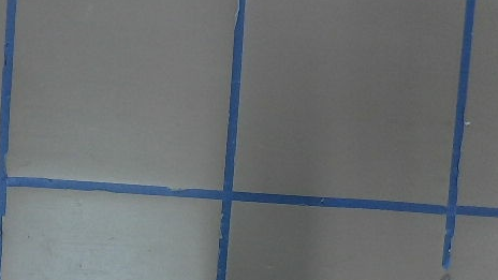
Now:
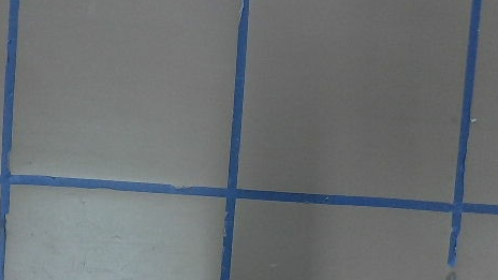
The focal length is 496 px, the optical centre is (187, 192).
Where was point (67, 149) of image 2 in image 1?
[63, 151]
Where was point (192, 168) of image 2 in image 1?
[188, 171]
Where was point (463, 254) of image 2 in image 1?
[457, 256]
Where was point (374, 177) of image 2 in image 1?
[368, 180]
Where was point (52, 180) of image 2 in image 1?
[48, 182]
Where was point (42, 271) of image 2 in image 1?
[38, 273]
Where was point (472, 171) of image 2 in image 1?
[466, 173]
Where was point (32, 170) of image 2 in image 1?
[29, 172]
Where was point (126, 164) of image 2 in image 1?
[122, 166]
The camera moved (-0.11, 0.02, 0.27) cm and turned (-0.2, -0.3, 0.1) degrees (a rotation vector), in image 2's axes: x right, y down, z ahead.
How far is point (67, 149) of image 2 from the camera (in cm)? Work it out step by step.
Match in image 1: (63, 151)
Lens distortion: small
Corrected for the turn = (63, 151) rotated by (0.2, 0.3, -0.1) degrees = (66, 150)
Shift in x = 66 - 67 = -1 px, too small to triangulate
Estimated depth ~ 53.0 cm
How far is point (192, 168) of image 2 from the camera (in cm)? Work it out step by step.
Match in image 1: (188, 171)
Lens distortion: small
Corrected for the turn = (188, 171) rotated by (0.2, 0.3, -0.1) degrees = (191, 169)
Shift in x = 191 - 192 = -1 px, too small to triangulate
Estimated depth ~ 53.0 cm
